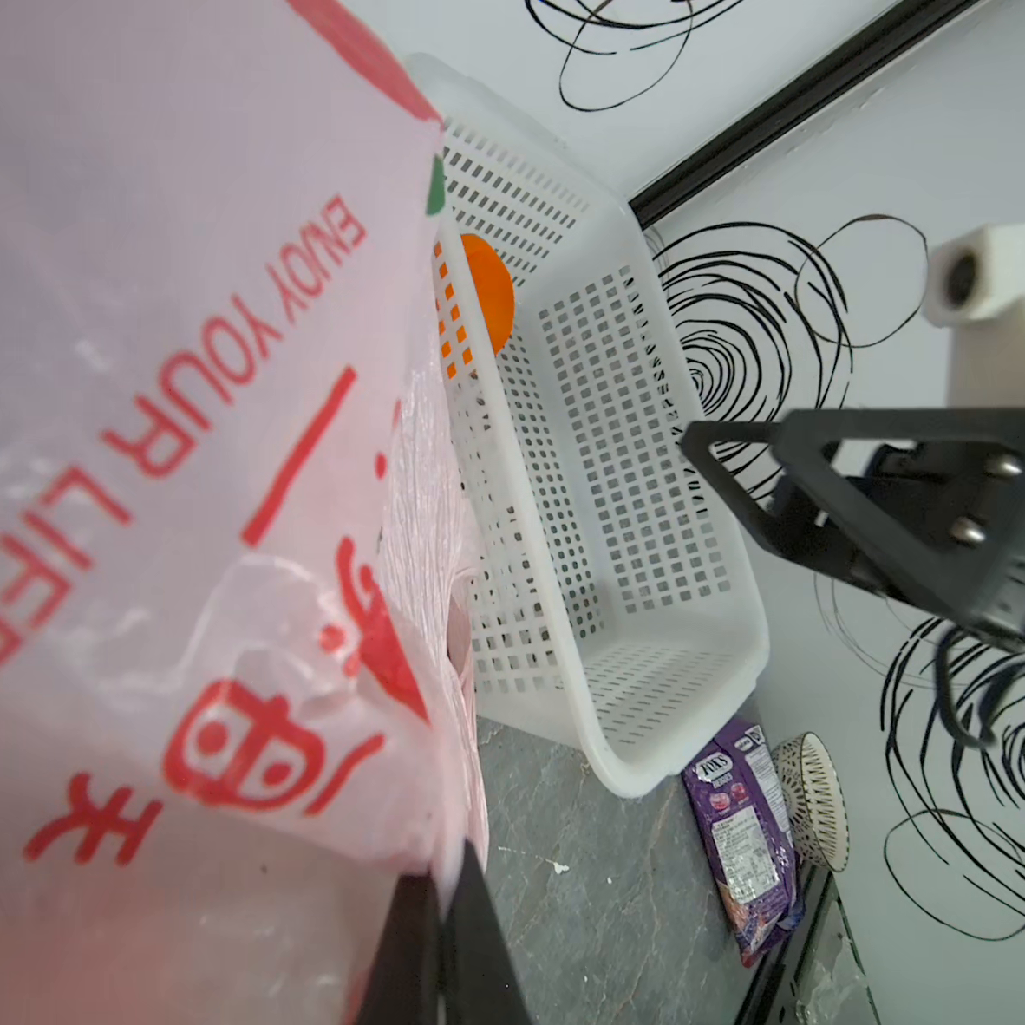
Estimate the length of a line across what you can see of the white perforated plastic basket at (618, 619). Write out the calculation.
Real size ≈ 36.5 cm
Opposite edges: (567, 156), (635, 795)
Size in the image = √((635 - 567)² + (795 - 156)²) = 643 px
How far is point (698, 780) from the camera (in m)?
0.487
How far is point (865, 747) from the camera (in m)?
0.638
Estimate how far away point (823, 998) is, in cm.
55.7
